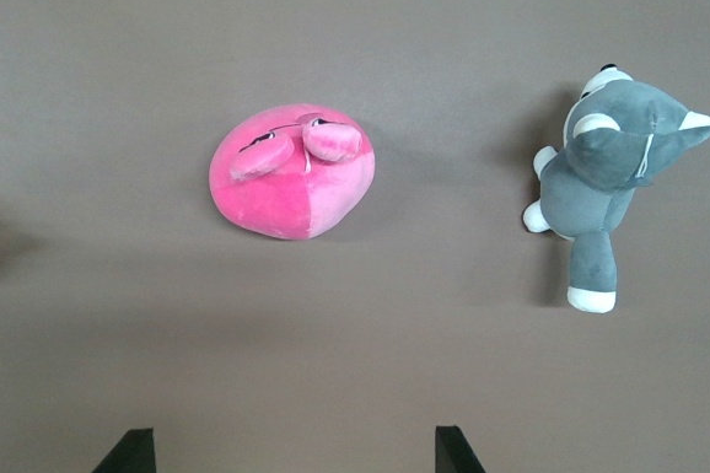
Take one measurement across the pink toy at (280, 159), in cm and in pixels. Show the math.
Physical size ≈ 14.8 cm
Endpoints: (243, 123), (340, 219)
Size in the image = √((340 - 243)² + (219 - 123)²) = 136 px
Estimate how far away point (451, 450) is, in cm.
13.1
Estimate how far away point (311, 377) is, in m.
0.671
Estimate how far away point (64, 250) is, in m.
0.627
